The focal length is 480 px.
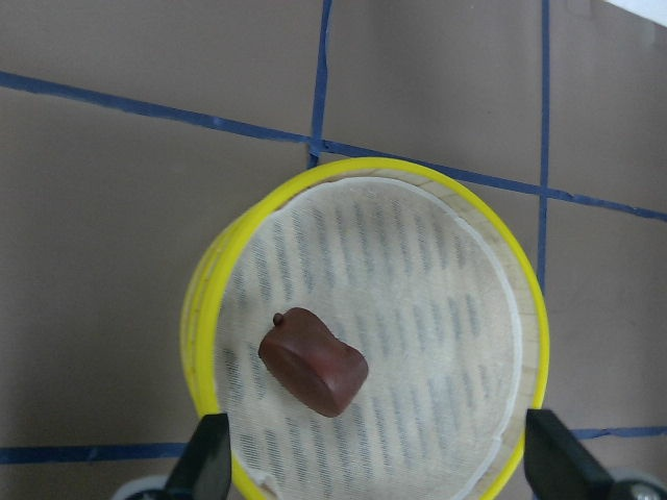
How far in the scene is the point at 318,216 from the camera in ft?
0.974

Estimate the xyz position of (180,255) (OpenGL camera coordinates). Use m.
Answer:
(-0.112, -0.003, -0.349)

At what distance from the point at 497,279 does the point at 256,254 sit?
0.165 m

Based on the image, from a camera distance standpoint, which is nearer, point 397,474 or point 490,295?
point 397,474

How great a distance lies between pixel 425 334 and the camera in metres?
0.320

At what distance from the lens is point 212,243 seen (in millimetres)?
355

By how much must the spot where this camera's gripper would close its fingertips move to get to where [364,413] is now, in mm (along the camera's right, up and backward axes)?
(5, -42, -138)

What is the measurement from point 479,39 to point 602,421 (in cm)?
39.9

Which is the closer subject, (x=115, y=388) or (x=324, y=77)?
(x=115, y=388)

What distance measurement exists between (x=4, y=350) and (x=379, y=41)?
1.216 feet

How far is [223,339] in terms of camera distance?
0.273 m

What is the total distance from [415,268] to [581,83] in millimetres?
338

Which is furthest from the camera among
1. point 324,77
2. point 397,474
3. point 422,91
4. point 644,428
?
point 644,428

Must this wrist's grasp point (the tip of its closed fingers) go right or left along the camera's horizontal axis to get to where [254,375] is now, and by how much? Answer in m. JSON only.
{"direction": "left", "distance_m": 0.059}

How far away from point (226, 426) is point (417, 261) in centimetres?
20.6

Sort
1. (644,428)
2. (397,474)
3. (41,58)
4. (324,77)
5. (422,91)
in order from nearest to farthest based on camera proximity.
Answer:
(397,474)
(41,58)
(324,77)
(422,91)
(644,428)

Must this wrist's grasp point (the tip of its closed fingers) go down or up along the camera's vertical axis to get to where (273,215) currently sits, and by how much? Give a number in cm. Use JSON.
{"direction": "up", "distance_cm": 7.9}

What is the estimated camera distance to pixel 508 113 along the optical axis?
47.1 centimetres

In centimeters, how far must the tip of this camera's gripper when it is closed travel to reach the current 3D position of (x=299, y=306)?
13.9

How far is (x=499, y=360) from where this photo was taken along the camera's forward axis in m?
0.335

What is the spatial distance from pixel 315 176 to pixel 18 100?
0.211 m

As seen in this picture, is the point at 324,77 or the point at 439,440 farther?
the point at 324,77

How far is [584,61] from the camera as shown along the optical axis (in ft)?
1.692

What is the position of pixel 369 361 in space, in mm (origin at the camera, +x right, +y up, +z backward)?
(21, -70, -306)

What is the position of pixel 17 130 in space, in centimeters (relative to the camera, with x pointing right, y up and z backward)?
(-21.0, 8.0, -31.7)

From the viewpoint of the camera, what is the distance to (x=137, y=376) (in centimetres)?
33.3

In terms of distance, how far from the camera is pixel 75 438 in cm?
31.6
